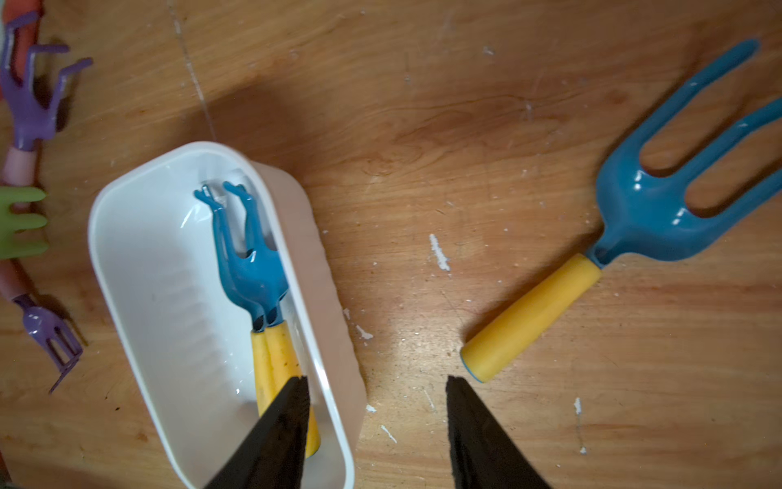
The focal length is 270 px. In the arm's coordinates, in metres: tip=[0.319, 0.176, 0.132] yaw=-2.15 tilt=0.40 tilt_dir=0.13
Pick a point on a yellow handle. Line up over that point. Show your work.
Yellow handle: pixel (533, 313)
Where the gripper would land: (425, 284)
Error right in the picture ≈ 0.072 m
Error up in the picture ≈ -0.008 m
Picture right, in the arm's axes = (cos(yaw), sin(yaw)) = (cos(-2.15), sin(-2.15)) = (-0.547, -0.837)
Picture up, in the arm's axes = (-sin(yaw), cos(yaw)) = (0.837, -0.547)
Move = error right × picture right + error up × picture up = 0.072 × (-0.547, -0.837) + (-0.008) × (0.837, -0.547) = (-0.046, -0.056) m
Target = tip + move = (0.319, 0.176) + (-0.046, -0.056) = (0.273, 0.120) m
Distance to move = √((-0.046)² + (-0.056)²) = 0.072 m
Lined up before moving (within 0.02 m)? 0.072 ≥ 0.02, so no
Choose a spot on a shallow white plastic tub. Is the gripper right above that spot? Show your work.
Shallow white plastic tub: pixel (183, 330)
Where the gripper would land: (425, 284)
Error right in the picture ≈ -0.212 m
Error up in the picture ≈ -0.051 m
Picture right, in the arm's axes = (cos(yaw), sin(yaw)) = (cos(-2.15), sin(-2.15)) = (-0.547, -0.837)
Picture up, in the arm's axes = (-sin(yaw), cos(yaw)) = (0.837, -0.547)
Move = error right × picture right + error up × picture up = -0.212 × (-0.547, -0.837) + (-0.051) × (0.837, -0.547) = (0.073, 0.205) m
Target = tip + move = (0.319, 0.176) + (0.073, 0.205) = (0.392, 0.381) m
Distance to move = √(0.073² + 0.205²) = 0.218 m
Lined up (within 0.02 m)? 0.218 ≥ 0.02, so no
